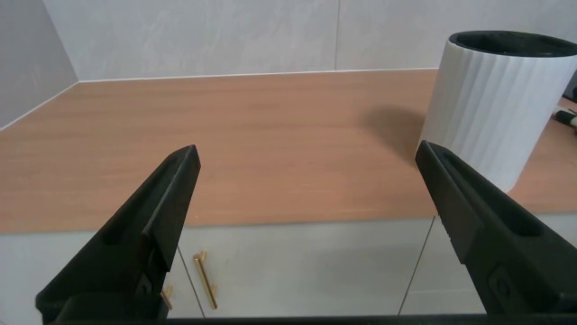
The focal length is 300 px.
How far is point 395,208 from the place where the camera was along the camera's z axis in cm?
40.8

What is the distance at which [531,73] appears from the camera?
0.326m

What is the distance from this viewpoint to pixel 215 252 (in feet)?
1.477

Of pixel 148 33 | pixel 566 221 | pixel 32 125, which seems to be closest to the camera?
pixel 566 221

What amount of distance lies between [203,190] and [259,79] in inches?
19.76

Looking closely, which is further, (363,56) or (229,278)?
(363,56)

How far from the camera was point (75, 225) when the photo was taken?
39.6cm

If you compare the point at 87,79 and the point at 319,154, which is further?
the point at 87,79

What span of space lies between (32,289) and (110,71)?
0.624 m

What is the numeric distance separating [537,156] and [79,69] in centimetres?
113.6

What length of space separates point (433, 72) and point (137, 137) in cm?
84.5

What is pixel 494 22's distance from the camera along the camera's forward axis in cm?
86.0

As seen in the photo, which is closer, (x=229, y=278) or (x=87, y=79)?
(x=229, y=278)

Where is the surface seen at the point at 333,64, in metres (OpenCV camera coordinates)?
(0.143, -0.309, 0.899)

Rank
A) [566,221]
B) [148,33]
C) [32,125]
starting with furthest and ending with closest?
[148,33] → [32,125] → [566,221]

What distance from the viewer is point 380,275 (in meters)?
0.527

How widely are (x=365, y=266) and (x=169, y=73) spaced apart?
763 millimetres

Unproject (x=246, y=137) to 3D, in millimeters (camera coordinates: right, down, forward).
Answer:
(-78, -55, 576)

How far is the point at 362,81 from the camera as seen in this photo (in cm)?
83.0

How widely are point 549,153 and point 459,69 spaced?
1.011 feet

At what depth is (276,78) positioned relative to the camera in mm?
862

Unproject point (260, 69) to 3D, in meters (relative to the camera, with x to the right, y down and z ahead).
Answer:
(-0.080, -0.293, 0.892)

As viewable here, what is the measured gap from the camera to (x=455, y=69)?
380 millimetres
